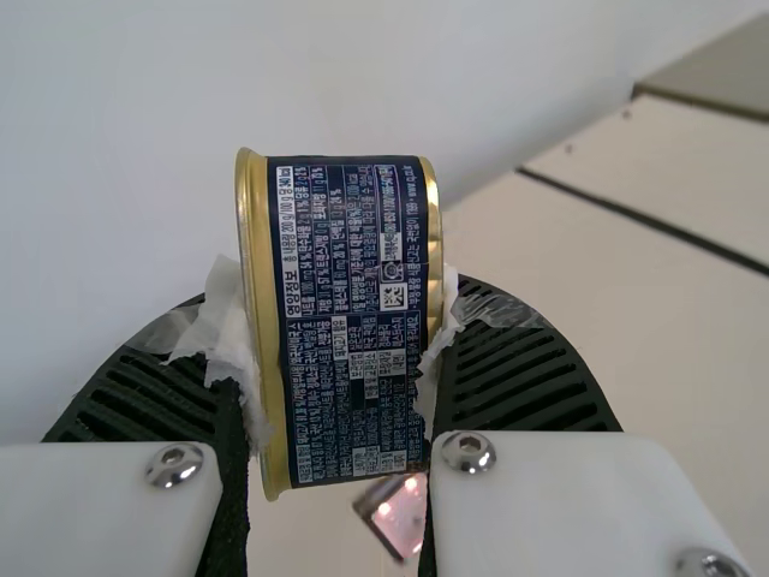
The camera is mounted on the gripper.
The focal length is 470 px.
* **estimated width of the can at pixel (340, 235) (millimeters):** 44
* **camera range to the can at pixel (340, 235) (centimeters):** 10.5
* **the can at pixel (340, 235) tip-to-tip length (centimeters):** 7.8
